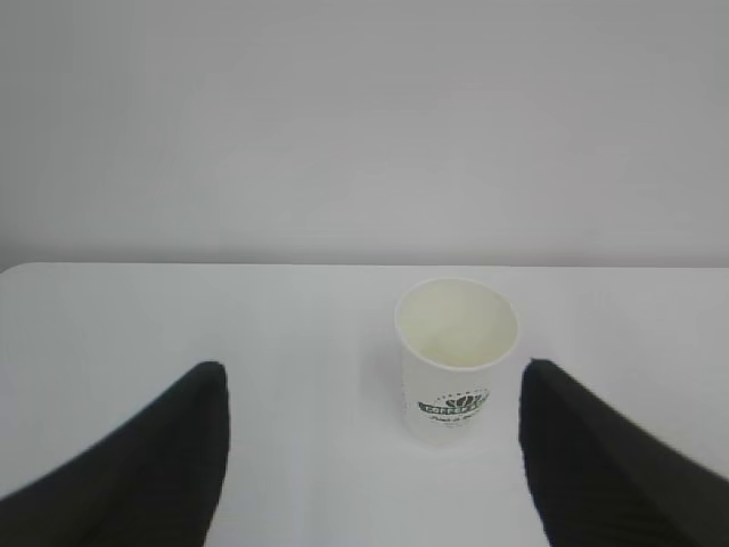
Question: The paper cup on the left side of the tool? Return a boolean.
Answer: False

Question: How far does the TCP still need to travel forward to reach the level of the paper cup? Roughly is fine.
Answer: 30 centimetres

